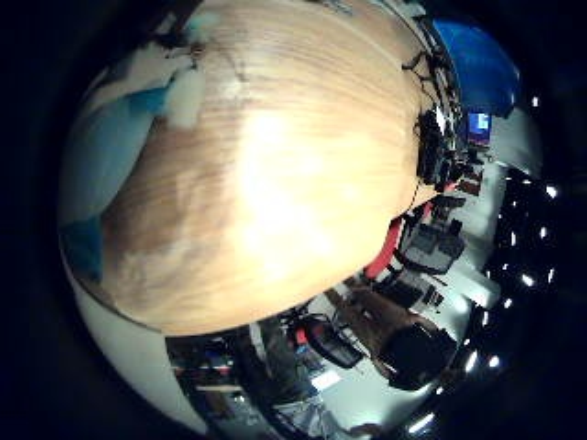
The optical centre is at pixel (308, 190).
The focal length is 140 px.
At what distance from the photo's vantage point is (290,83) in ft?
0.235

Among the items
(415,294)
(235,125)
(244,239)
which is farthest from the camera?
(415,294)

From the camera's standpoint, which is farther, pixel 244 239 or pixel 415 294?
pixel 415 294

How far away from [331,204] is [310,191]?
0.088 feet

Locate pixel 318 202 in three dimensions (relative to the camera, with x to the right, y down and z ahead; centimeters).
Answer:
(0.8, 0.3, 11.5)

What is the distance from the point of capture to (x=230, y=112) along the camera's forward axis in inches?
2.41

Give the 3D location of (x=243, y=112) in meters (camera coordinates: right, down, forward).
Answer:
(-0.037, -0.049, 0.065)

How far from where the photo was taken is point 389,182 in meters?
0.170

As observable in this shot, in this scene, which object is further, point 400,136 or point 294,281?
point 400,136

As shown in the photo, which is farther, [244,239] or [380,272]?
[380,272]

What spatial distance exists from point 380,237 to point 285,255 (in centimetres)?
17.4

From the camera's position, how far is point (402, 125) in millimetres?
152

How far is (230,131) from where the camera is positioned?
0.065m

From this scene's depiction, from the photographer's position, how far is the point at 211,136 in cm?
6.1

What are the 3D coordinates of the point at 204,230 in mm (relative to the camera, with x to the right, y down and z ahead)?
(-66, 19, 73)

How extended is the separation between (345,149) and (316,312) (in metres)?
2.310

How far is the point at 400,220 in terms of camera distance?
0.915 m

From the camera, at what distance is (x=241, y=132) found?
0.068 m

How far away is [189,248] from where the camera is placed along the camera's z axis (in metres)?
0.070

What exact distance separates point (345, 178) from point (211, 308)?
18.2 centimetres

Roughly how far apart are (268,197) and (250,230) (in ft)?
0.088

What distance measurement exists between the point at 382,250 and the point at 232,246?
104.3 cm

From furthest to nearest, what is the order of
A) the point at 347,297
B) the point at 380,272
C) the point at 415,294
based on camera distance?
the point at 347,297, the point at 415,294, the point at 380,272
